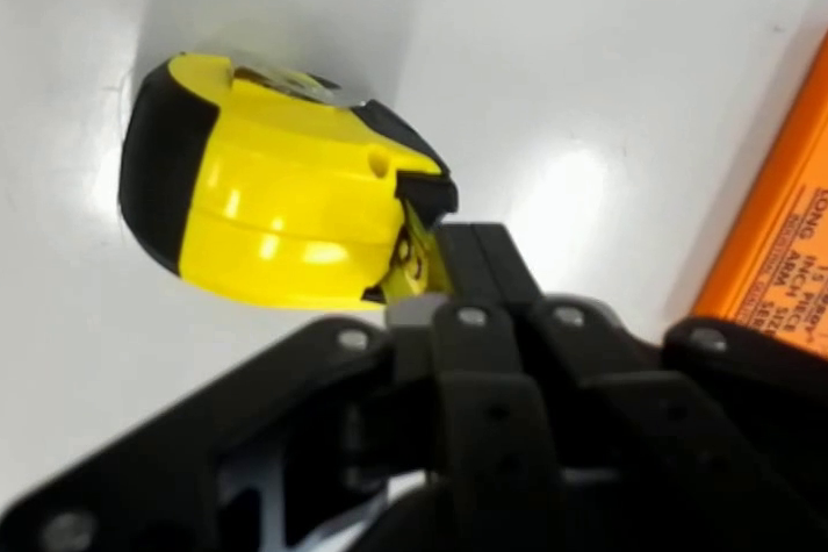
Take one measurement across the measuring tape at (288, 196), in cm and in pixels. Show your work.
Physical size ≈ 6.4 cm
Edge pixels: (261, 306), (311, 76)
Apparent size = sqrt((311 - 261)^2 + (306 - 76)^2) = 235 px
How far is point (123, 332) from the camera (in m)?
0.292
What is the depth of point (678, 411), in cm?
9.8
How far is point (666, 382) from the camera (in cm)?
10.4
